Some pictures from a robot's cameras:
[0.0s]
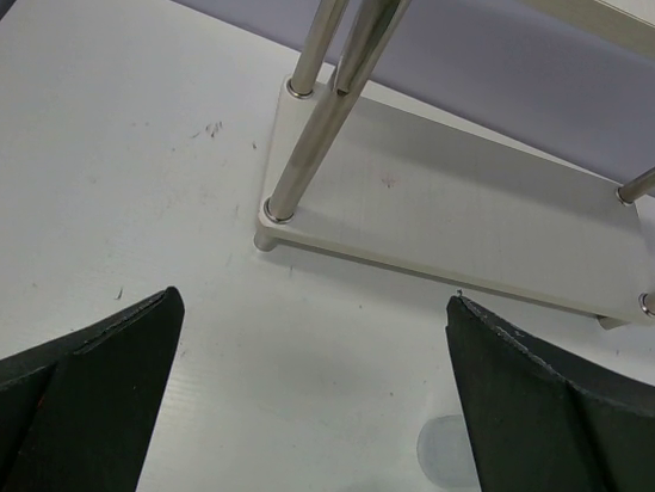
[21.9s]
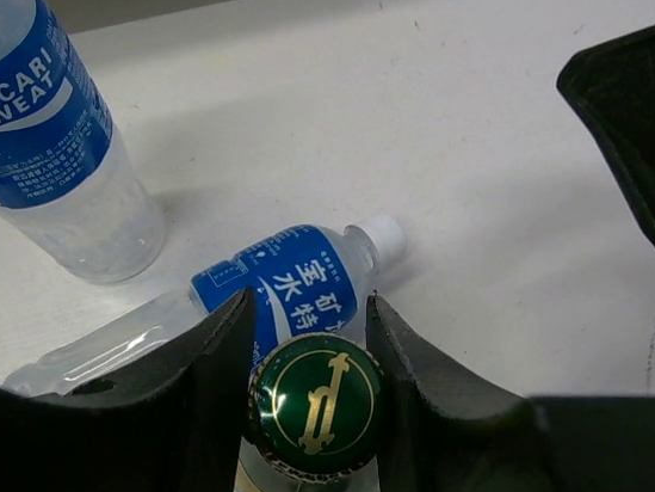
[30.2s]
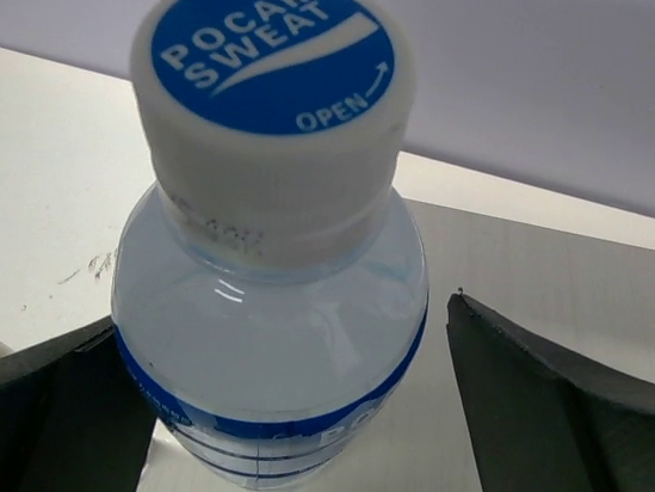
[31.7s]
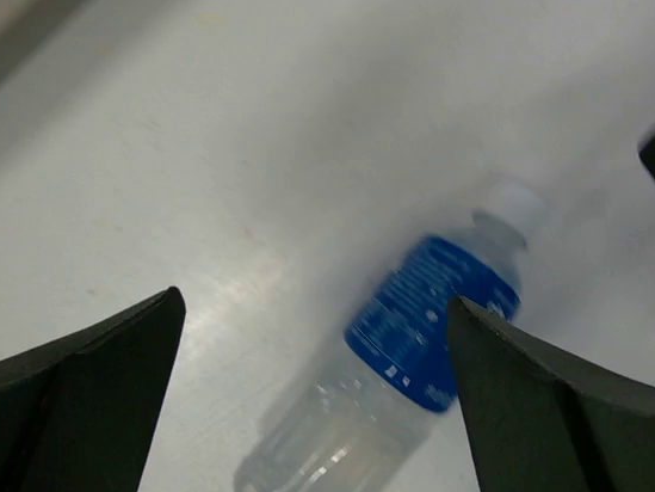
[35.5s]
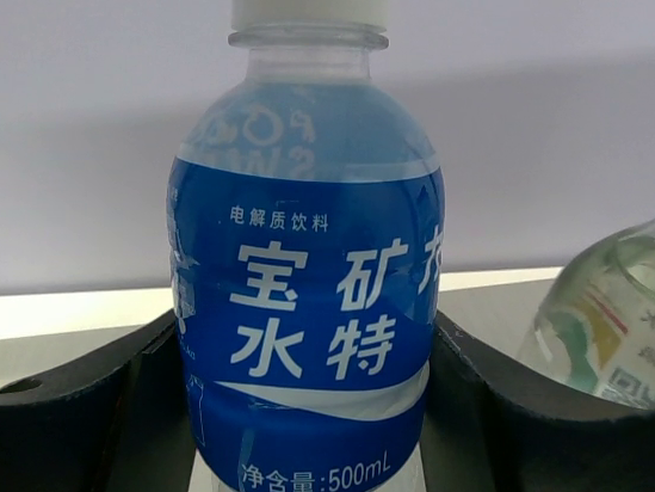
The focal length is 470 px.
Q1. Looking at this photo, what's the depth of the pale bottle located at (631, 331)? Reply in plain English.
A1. Seen from the camera, the pale bottle located at (631, 331) lies at a depth of 12.2 cm.

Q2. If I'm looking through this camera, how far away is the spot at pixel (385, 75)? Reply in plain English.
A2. The z-distance from the camera to the spot at pixel (385, 75) is 29.8 cm.

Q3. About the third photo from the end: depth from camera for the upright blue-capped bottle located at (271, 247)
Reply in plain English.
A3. The distance from the camera to the upright blue-capped bottle located at (271, 247) is 7.0 cm.

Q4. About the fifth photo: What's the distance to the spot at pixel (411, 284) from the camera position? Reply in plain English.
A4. The estimated depth of the spot at pixel (411, 284) from the camera is 8.9 cm.

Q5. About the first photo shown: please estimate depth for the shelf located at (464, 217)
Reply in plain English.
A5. Seen from the camera, the shelf located at (464, 217) lies at a depth of 51.5 cm.

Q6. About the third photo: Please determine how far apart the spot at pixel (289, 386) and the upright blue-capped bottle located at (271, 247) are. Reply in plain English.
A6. Straight-line distance, the spot at pixel (289, 386) to the upright blue-capped bottle located at (271, 247): 3.0 cm.

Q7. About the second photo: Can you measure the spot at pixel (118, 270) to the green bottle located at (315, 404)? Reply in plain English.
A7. distance from the spot at pixel (118, 270) to the green bottle located at (315, 404) is roughly 20.5 cm

